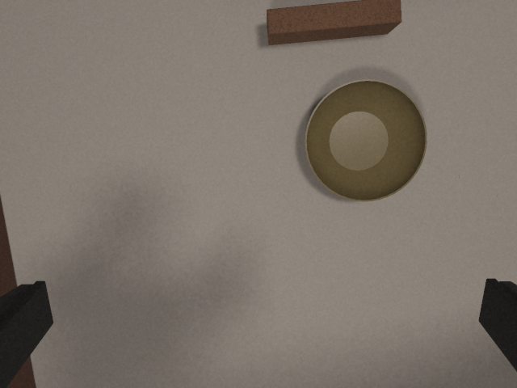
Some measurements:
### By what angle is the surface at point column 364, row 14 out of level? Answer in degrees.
0°.

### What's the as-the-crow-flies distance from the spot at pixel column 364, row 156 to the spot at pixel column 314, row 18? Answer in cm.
13.4 cm.

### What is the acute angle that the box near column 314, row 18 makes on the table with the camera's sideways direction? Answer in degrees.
5°.

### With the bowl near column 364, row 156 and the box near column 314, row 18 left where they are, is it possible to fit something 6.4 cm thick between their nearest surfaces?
No.

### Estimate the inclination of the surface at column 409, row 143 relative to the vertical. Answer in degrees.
43°.

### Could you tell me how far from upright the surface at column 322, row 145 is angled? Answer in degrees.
55°.

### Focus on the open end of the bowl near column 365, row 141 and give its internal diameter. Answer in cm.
10.4 cm.

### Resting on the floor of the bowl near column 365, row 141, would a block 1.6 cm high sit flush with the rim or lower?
Yes.

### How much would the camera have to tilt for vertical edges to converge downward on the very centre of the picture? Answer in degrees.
7°.

